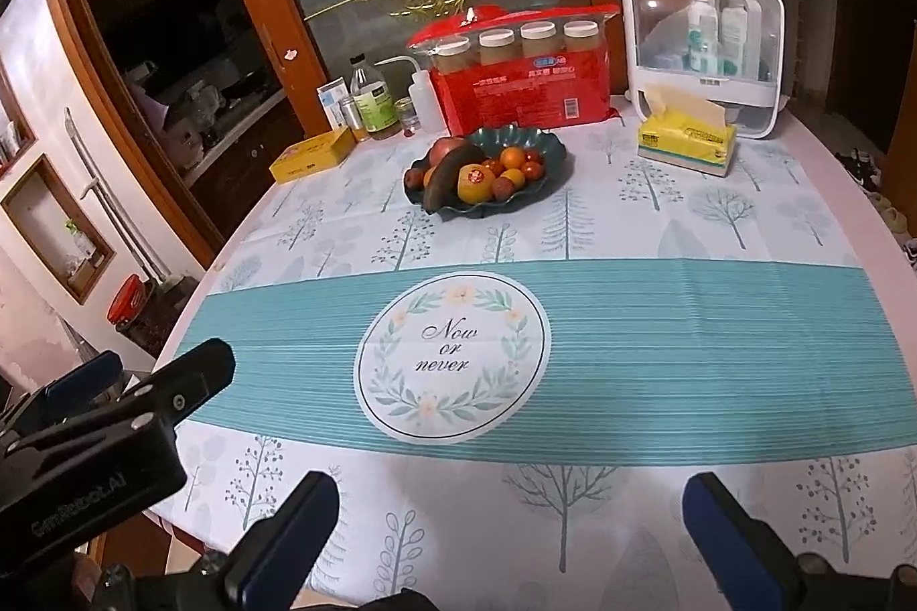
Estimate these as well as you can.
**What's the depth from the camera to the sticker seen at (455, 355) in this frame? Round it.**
Around 40 cm.

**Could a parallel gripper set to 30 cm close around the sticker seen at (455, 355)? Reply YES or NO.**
YES.

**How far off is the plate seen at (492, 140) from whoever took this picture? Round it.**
Close to 62 cm.

